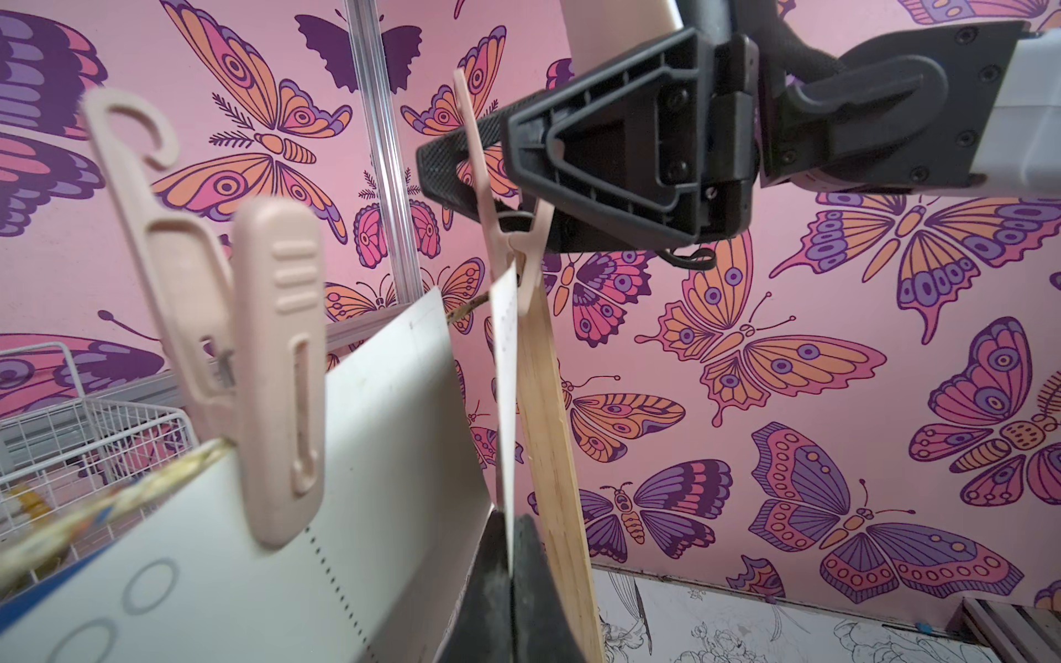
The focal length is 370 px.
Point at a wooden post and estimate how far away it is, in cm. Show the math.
Position in the image: (547, 429)
Edges: (531, 476), (574, 469)
Apparent span = √((574 - 531)² + (476 - 469)²) = 44 px
Actual span ≈ 2.7 cm
Distance from the camera = focal length · actual span / apparent span = 370 · 2.7 / 44 = 22.7 cm
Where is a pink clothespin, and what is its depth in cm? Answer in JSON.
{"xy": [532, 247], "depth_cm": 15.6}
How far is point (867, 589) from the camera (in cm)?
48.6
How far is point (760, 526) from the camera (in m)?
0.522
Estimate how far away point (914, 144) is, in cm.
16.0
